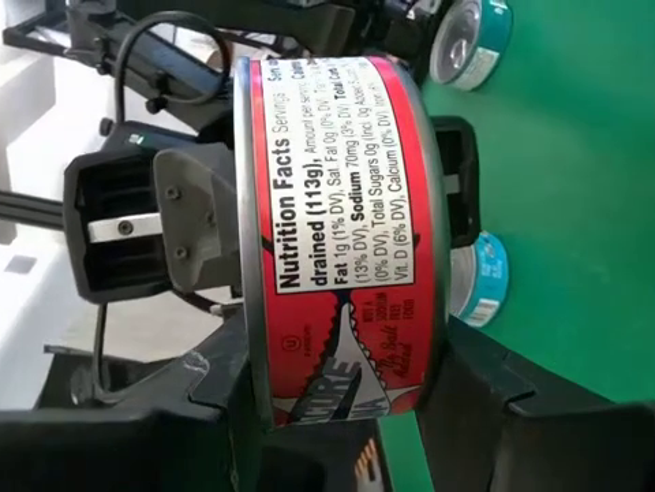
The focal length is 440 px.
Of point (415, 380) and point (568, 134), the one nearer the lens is point (415, 380).
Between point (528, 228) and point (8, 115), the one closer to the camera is point (528, 228).
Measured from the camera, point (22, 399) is 303.5 centimetres away.
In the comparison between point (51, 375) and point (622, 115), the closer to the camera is point (622, 115).
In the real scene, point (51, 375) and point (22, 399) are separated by 98.9 centimetres, point to point.
